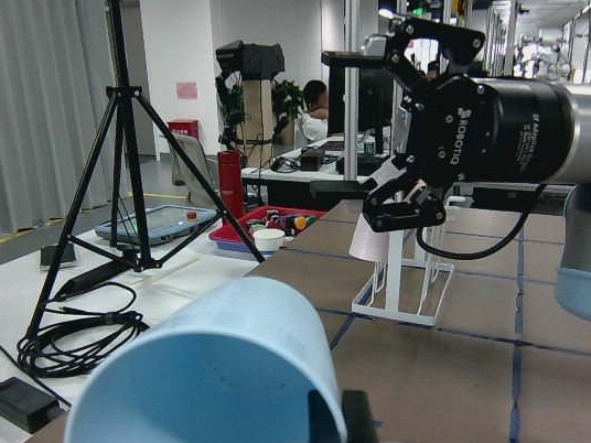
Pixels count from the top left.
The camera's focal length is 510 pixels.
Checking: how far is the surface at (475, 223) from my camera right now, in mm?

1222 millimeters

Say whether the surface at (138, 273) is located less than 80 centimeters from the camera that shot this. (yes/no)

no

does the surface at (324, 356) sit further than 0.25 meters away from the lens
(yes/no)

no

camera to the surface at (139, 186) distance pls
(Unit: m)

1.073 meters

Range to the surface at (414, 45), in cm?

32.4 centimeters

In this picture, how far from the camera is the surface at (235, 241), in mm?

1273 millimeters

